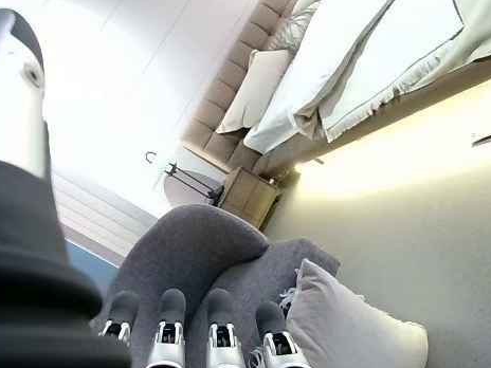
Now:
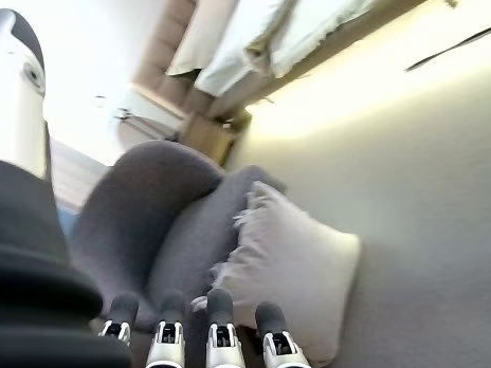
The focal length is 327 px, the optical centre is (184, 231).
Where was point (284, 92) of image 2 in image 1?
[334, 154]
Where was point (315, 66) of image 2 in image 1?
[370, 133]
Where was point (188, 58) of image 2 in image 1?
[237, 118]
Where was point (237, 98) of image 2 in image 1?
[285, 157]
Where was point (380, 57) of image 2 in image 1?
[443, 127]
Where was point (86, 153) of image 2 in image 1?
[133, 204]
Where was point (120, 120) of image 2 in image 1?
[167, 174]
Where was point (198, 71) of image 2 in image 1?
[246, 130]
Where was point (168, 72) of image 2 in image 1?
[217, 130]
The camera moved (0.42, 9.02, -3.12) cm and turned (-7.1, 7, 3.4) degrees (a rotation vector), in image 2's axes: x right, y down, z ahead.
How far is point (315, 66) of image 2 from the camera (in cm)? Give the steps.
Match in image 1: (370, 133)
Lens distortion: too large to triangulate
Depth by eye ≈ 150.2 cm
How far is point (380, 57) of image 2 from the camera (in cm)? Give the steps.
Match in image 1: (443, 127)
Lens distortion: too large to triangulate
Depth by eye ≈ 134.4 cm
